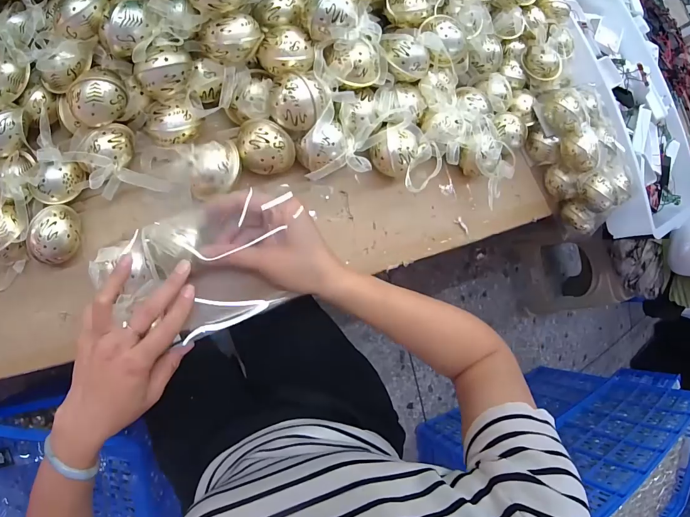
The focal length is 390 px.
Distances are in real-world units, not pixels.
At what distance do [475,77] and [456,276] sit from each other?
0.96 meters

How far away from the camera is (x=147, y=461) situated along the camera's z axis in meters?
0.54

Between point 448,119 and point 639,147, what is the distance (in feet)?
1.37

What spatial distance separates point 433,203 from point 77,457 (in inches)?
17.96

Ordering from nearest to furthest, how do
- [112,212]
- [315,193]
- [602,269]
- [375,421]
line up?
[112,212] → [315,193] → [375,421] → [602,269]

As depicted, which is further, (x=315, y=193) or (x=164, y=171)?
(x=315, y=193)

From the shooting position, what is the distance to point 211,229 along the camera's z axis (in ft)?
1.14

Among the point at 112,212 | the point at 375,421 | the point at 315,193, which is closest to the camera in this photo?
the point at 112,212

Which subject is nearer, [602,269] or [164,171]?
[164,171]

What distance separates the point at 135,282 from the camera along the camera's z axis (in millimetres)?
294

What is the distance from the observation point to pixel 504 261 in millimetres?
1374

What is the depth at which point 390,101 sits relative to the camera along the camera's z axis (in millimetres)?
373

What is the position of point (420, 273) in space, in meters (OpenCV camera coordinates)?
(0.261, 0.050, 1.312)

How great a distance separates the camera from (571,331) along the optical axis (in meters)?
1.50

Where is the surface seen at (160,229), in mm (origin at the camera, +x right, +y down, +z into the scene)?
(-159, -25, 306)

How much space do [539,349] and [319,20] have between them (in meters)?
1.52

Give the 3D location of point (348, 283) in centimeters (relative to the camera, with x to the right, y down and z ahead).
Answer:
(0.3, 2.2, 33.7)

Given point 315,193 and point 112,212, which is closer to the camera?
point 112,212

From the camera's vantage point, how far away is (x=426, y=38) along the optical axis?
1.162 ft

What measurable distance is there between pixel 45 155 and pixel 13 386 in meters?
1.07

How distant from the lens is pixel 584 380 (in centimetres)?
115.6

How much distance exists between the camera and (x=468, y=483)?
9.26 inches

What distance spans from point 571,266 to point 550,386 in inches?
22.61
